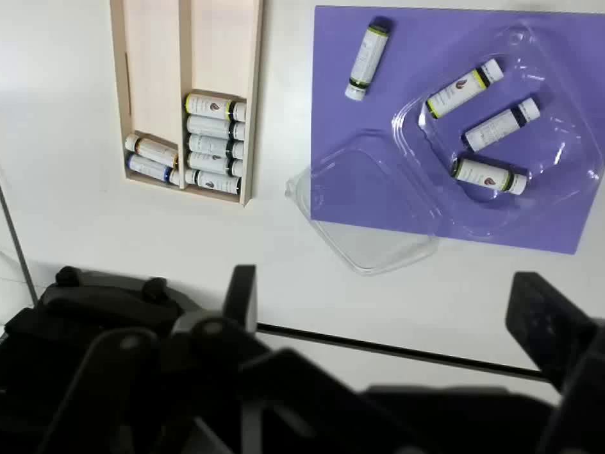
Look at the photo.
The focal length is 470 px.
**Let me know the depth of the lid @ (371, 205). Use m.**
0.606 metres

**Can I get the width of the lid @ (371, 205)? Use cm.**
14.0 centimetres

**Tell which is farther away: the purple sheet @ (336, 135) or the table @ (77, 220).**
The table

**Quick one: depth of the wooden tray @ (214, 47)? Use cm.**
55.6 centimetres

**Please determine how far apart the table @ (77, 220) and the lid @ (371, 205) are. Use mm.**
461 millimetres

